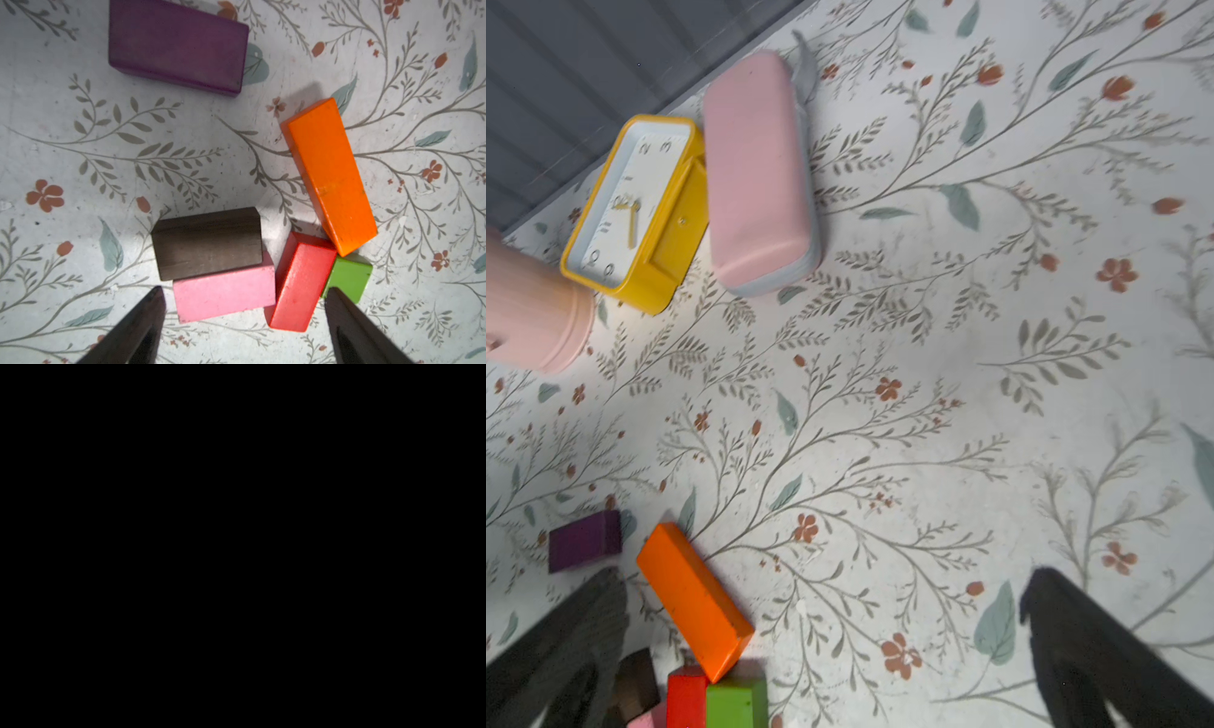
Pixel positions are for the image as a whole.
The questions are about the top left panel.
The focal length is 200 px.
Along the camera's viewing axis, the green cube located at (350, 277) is 5 inches out.
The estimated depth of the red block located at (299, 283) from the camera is 5 inches.
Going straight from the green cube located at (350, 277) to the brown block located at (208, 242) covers 4 inches.
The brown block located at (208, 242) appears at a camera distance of 5 inches.
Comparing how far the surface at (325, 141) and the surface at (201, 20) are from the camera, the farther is the surface at (325, 141).
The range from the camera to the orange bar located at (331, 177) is 5 inches.
